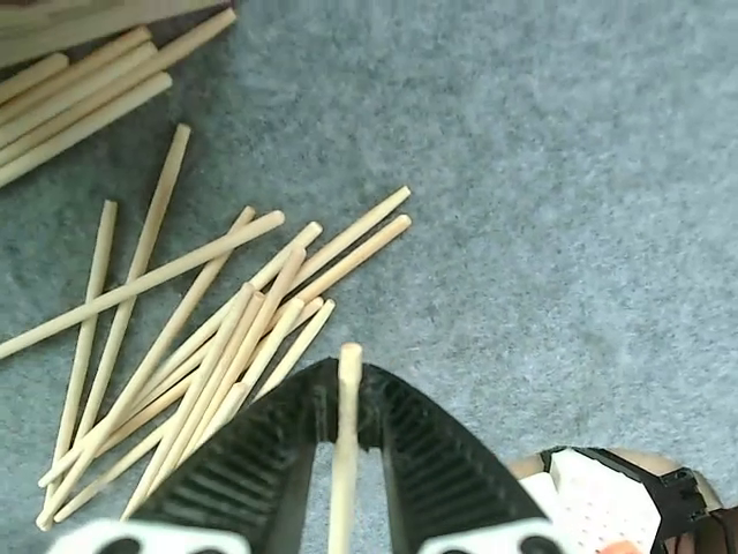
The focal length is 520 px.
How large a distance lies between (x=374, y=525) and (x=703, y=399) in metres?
0.172

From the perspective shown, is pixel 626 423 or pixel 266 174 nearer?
pixel 266 174

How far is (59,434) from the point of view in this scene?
0.248 meters

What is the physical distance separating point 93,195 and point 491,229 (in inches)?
6.15

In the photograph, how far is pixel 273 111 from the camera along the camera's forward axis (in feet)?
0.620

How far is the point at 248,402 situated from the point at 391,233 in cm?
10.6

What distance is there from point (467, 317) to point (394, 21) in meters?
0.118

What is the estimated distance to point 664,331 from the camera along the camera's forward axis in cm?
22.3

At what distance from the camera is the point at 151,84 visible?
18.2 centimetres

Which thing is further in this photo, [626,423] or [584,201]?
[626,423]

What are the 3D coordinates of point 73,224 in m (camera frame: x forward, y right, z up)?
(0.208, -0.123, 0.021)

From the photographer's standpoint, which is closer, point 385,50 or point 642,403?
point 385,50

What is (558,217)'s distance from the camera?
0.669 ft

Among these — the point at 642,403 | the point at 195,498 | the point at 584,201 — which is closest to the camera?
the point at 195,498

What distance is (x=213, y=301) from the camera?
0.725 feet

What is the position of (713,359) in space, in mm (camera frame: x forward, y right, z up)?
(229, 145, -36)

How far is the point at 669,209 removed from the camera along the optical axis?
20.1 centimetres

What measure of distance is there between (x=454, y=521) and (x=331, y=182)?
14.3cm

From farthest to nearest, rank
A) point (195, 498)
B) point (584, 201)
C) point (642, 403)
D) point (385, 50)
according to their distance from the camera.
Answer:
point (642, 403)
point (584, 201)
point (385, 50)
point (195, 498)

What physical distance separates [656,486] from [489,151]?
174 millimetres

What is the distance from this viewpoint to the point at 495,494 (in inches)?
3.36

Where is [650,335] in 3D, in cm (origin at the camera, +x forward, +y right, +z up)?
(22.4, 11.5, -2.5)

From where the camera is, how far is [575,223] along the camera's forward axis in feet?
0.671
